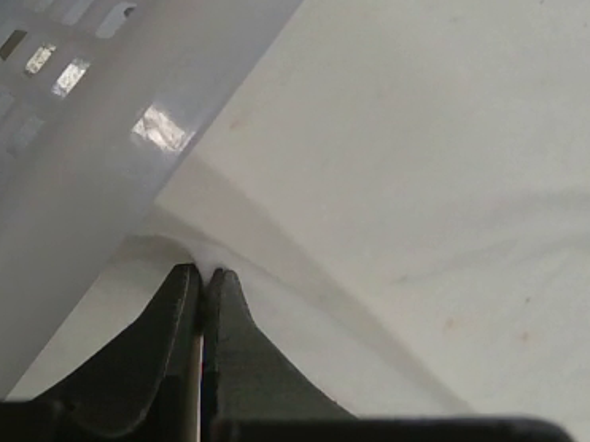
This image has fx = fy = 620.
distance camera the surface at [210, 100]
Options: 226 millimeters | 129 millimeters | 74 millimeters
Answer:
74 millimeters
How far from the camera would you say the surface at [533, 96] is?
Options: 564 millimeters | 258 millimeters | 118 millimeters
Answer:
258 millimeters
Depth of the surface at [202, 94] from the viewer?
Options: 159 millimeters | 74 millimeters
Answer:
74 millimeters
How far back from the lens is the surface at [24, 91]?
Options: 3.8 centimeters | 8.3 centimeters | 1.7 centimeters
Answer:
8.3 centimeters
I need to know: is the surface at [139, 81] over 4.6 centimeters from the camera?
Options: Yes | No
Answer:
Yes
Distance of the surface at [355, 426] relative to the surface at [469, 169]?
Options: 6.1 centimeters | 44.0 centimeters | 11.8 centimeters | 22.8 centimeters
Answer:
22.8 centimeters
